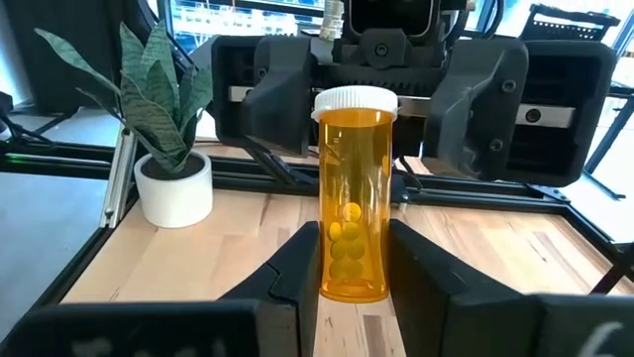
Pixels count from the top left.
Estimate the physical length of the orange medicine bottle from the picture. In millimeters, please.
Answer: 63mm
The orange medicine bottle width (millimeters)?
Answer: 21mm
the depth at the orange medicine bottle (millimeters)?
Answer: 96mm
